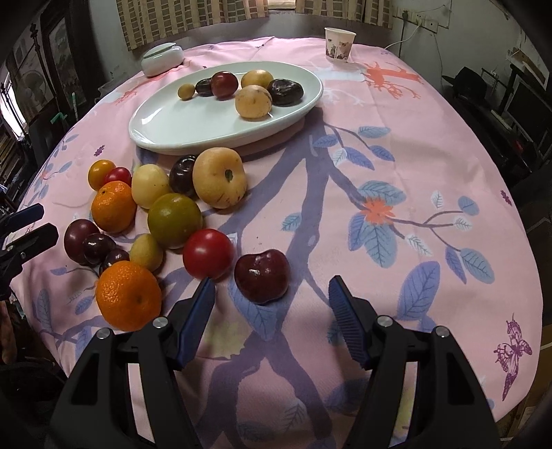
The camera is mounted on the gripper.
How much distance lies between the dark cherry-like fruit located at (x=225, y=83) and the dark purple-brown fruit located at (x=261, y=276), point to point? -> 25.7 centimetres
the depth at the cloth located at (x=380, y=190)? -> 16.0 centimetres
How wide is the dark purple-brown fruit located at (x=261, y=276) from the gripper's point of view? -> 3.2 centimetres
